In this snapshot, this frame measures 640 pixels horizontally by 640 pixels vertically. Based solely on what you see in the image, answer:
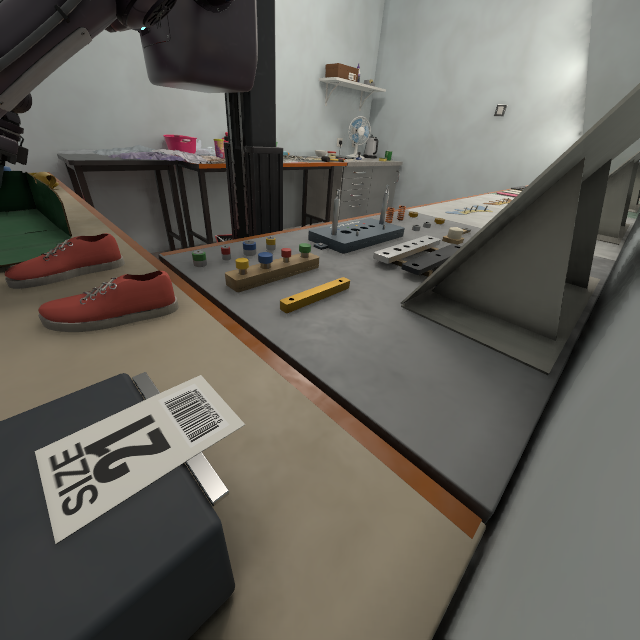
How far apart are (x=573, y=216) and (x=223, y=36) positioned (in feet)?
2.45

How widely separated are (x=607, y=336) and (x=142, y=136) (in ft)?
9.15

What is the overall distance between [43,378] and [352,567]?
0.30 metres

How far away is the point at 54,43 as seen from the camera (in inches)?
12.64

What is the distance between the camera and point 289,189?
3234 mm

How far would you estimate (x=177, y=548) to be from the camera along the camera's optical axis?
0.11 m

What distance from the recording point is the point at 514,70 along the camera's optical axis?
254.0 cm

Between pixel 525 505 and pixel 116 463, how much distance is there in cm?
20.3

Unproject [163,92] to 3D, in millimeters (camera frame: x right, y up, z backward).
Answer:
(-1120, 1628, -2132)

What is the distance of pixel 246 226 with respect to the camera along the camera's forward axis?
39.10 inches

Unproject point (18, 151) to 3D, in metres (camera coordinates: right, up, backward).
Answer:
(-0.664, 0.371, -0.656)

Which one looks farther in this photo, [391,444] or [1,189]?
[1,189]

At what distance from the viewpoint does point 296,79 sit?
2770 millimetres

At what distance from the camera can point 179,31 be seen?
0.60 m

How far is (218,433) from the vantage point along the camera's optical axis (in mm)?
153

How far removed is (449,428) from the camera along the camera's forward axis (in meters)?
0.26

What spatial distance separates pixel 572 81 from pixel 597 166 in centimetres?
289.8

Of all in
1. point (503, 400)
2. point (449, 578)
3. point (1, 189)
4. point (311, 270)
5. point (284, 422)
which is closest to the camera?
point (449, 578)

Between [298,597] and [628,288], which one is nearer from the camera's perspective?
[298,597]

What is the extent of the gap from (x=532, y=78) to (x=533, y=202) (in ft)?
10.53

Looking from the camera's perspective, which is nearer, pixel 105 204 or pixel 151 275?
pixel 151 275

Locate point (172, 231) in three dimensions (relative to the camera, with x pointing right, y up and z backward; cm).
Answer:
(-127.5, 76.5, -257.6)

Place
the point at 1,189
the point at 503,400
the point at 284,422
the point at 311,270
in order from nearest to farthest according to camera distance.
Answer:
1. the point at 284,422
2. the point at 503,400
3. the point at 311,270
4. the point at 1,189
